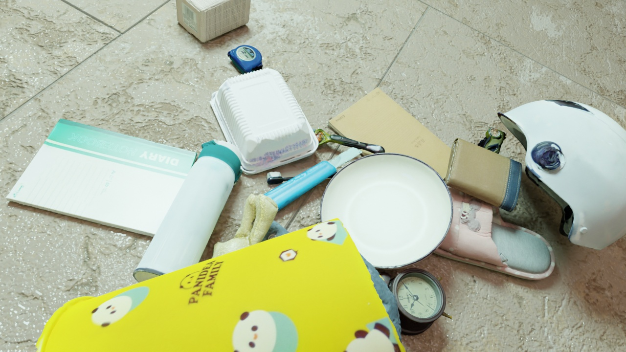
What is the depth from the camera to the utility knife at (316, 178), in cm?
69.2
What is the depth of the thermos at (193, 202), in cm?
60.9
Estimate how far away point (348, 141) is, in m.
0.740
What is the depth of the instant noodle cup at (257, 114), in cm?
72.1
